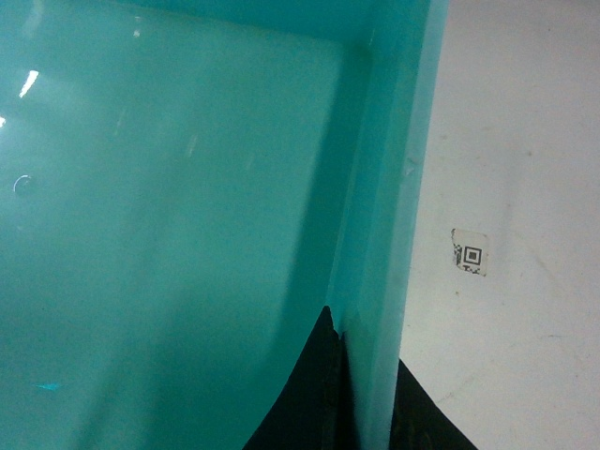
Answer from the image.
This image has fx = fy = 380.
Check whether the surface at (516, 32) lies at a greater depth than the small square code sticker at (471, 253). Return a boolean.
true
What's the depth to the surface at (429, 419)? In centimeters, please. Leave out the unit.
6.3
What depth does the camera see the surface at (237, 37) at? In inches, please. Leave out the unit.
7.6
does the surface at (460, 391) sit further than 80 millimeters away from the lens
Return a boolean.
true
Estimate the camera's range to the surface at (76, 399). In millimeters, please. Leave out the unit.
153
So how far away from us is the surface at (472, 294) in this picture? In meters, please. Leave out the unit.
0.167
